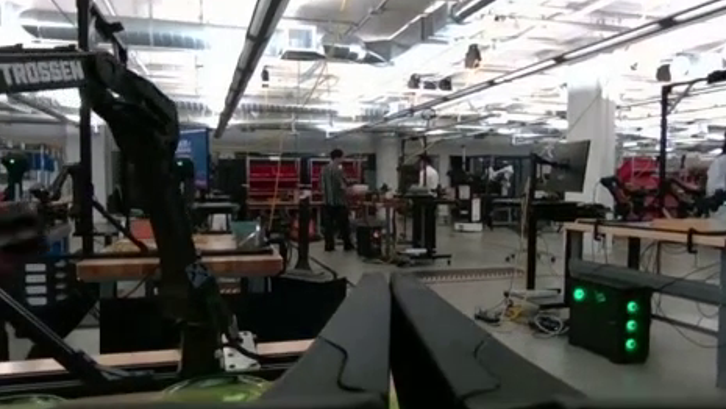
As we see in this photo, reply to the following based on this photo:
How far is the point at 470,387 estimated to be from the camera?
0.06m

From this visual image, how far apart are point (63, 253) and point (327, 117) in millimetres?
3982

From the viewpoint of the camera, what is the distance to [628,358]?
3313 mm

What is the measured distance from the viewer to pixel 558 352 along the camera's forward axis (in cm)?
347.6

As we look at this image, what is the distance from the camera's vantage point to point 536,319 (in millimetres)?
4013

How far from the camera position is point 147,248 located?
2003 millimetres

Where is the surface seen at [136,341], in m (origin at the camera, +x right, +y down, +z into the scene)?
(-0.802, 0.483, 1.726)

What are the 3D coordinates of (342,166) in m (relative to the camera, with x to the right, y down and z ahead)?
(-0.233, -0.421, 5.583)

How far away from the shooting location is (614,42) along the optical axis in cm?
500.0

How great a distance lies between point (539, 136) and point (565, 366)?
3.18 metres

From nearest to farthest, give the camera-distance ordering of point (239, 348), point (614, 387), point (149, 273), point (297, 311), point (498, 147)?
point (239, 348) → point (149, 273) → point (297, 311) → point (614, 387) → point (498, 147)

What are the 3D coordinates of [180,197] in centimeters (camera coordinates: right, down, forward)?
(-24.7, -1.0, 66.7)

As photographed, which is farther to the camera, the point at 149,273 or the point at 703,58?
the point at 703,58

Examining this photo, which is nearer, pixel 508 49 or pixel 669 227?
pixel 669 227

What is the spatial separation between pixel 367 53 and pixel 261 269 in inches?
159.28

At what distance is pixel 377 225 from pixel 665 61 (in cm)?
321.4

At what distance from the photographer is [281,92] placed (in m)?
5.67

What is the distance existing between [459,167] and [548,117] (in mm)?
1125

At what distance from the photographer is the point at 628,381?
2973 millimetres

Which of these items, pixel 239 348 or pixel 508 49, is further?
pixel 508 49

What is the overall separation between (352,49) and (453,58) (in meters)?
1.13

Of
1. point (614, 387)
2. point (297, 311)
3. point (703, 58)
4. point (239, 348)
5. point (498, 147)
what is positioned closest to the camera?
point (239, 348)

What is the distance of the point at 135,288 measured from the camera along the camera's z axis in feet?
6.07
